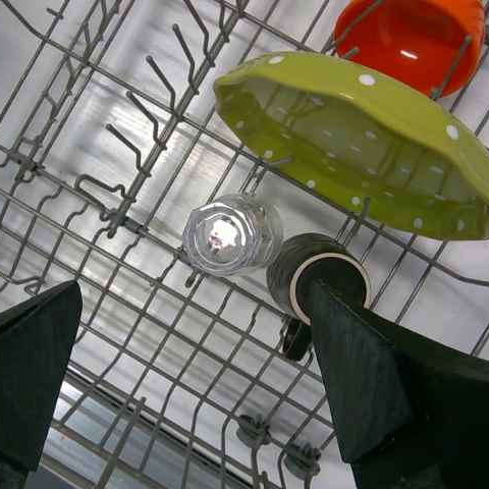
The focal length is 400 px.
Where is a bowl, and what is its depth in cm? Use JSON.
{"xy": [408, 36], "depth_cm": 33.0}
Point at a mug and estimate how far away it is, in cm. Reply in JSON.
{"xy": [288, 267], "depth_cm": 26.5}
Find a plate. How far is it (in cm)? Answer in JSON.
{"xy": [362, 143], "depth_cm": 24.8}
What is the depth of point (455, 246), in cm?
36.1
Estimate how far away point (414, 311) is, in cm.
36.5
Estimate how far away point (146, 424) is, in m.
0.40
